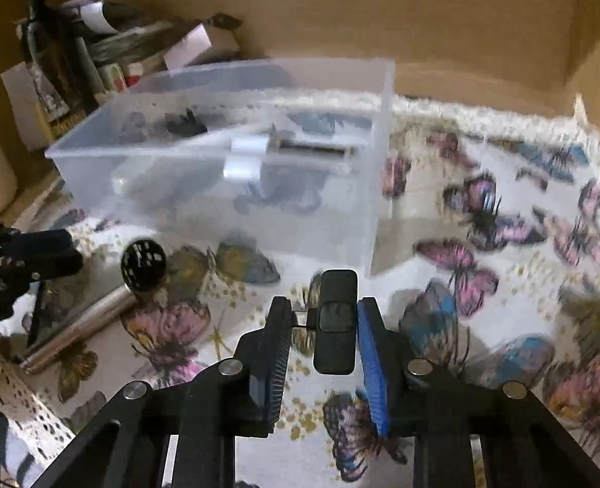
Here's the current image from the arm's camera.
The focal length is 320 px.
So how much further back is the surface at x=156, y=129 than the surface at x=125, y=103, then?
70 mm

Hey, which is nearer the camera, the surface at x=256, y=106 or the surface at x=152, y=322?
the surface at x=152, y=322

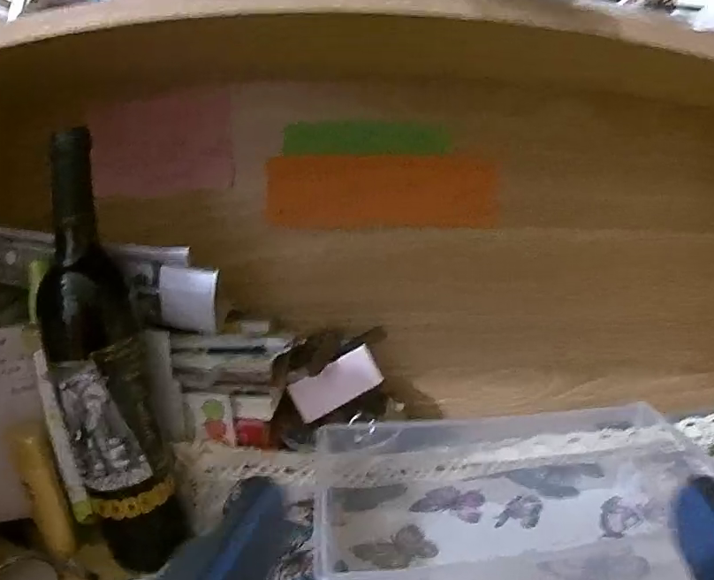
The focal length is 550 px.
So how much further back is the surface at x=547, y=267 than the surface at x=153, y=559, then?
162 mm

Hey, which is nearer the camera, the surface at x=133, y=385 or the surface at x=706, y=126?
the surface at x=133, y=385

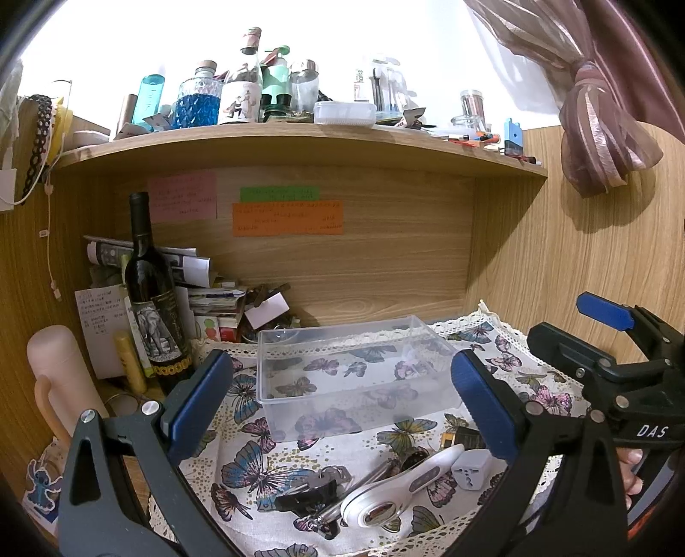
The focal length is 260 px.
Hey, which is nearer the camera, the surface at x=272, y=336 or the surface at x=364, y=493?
the surface at x=364, y=493

